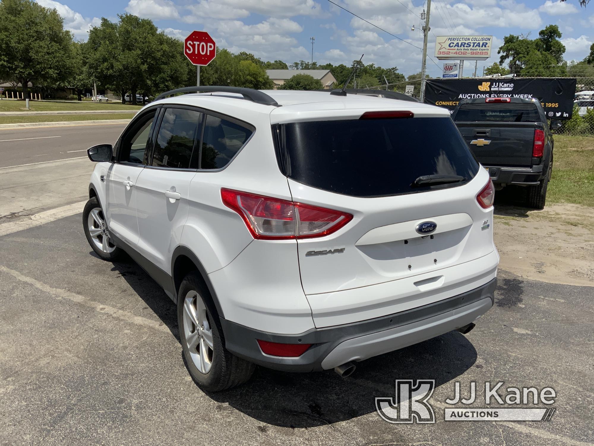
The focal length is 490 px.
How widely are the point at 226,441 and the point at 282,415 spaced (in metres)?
0.39

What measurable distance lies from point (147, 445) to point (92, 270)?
3.02 meters

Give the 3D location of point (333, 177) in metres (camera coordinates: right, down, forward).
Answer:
(0.19, -0.24, 2.53)

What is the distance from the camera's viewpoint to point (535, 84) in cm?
1986

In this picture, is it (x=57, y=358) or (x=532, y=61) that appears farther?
(x=532, y=61)

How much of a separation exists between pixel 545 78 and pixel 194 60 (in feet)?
49.5

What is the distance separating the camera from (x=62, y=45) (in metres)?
55.7

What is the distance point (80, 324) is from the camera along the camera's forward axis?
401cm

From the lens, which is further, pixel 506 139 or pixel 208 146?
pixel 506 139

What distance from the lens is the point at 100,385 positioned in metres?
3.16

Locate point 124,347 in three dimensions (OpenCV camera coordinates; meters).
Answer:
(-1.30, 0.94, 3.66)

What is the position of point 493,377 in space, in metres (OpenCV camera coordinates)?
(1.34, 1.05, 3.33)

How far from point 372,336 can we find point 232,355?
84cm

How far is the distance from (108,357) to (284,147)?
2.11m

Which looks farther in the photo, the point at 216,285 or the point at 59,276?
the point at 59,276

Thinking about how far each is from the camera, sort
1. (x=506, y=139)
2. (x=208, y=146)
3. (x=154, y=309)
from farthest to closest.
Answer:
(x=506, y=139)
(x=154, y=309)
(x=208, y=146)

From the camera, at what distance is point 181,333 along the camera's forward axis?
10.9ft

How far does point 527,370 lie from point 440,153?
1680mm

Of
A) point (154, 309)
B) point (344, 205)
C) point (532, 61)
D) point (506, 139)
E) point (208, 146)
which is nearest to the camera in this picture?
point (344, 205)

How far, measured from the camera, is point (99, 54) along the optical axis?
219 feet

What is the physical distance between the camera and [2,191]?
8.76 metres

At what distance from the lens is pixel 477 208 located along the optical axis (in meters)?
3.00

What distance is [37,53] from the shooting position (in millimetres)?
52188
